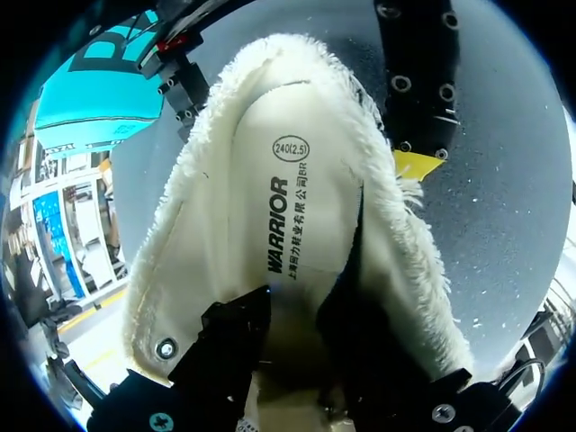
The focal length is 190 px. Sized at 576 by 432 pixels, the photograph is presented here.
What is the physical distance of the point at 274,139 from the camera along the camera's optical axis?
2.84 inches

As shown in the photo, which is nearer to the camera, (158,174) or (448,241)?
(448,241)

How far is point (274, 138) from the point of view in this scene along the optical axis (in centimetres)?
7.2

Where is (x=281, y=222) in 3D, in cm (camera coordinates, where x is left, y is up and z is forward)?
(0.5, 0.0, 7.9)

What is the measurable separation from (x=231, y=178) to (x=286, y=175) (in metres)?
0.026

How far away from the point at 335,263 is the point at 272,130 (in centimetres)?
6.1

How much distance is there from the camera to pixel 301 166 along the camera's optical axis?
0.072m

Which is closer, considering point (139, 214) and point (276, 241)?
point (276, 241)

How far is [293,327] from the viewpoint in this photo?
0.088 metres

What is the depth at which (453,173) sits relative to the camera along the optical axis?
0.069 m

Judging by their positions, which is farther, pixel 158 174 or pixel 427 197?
pixel 158 174

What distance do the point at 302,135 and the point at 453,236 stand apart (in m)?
0.092

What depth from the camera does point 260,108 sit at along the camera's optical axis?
7.0cm

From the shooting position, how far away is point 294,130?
0.069 meters

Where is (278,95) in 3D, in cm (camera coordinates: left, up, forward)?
(0.6, 5.3, 6.7)

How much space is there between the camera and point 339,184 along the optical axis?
2.70 inches
